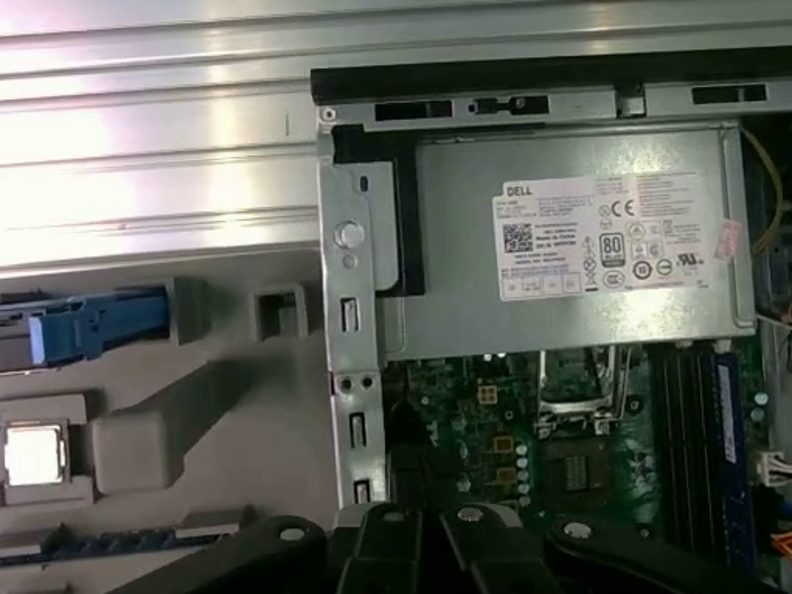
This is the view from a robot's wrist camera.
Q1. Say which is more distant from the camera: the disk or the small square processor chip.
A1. the small square processor chip

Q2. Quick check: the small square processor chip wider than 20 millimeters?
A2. yes

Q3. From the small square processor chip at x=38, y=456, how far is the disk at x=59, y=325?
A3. ~182 millimeters

